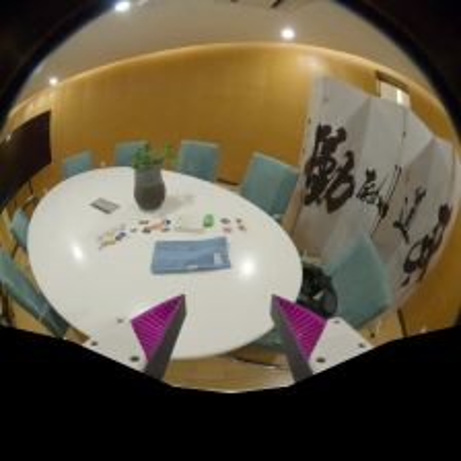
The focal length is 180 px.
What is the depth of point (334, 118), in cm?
101.4
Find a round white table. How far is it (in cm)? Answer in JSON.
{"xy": [124, 278], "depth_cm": 63.0}
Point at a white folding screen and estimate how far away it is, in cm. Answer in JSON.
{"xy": [371, 186], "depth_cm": 107.0}
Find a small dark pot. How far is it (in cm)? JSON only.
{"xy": [149, 194], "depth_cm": 94.7}
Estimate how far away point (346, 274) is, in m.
0.78
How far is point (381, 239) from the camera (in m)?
1.07
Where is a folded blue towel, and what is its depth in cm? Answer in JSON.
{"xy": [190, 254], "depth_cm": 77.0}
